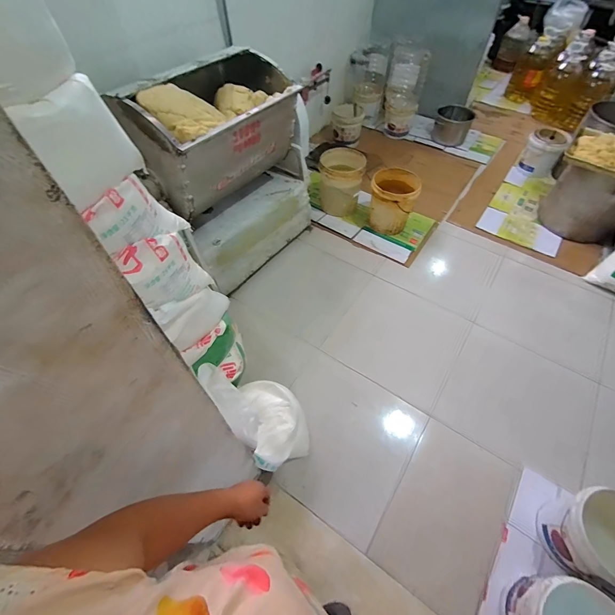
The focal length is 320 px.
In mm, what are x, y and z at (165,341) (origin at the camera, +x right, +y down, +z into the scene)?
(-186, 45, 422)

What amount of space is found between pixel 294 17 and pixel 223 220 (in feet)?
4.883

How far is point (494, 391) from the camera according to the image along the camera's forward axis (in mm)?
1498

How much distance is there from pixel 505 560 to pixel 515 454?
1.248 feet

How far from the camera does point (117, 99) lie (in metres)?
1.205

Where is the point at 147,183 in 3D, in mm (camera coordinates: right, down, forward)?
(-690, -534, 1385)

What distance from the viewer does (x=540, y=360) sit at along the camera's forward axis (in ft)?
5.035

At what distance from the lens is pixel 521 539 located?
1197 mm

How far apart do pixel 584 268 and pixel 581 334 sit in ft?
1.280

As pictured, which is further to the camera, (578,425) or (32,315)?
(578,425)

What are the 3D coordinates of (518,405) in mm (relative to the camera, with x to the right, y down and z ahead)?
(953, 442, 1452)

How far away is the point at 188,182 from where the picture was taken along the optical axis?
129.3 centimetres

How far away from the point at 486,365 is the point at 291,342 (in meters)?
0.973

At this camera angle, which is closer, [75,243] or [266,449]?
[75,243]

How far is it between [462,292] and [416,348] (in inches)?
18.66

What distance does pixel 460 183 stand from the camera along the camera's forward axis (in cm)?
248.4

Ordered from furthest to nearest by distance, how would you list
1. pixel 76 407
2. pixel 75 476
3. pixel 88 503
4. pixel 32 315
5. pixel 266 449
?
1. pixel 266 449
2. pixel 88 503
3. pixel 75 476
4. pixel 76 407
5. pixel 32 315

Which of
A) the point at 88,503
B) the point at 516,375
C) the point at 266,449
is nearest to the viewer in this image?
the point at 88,503

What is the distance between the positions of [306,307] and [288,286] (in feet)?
0.558

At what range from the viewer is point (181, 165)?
1.217 m

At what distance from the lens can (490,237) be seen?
2123 millimetres

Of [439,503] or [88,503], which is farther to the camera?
[439,503]

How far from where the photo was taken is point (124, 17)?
1.435m
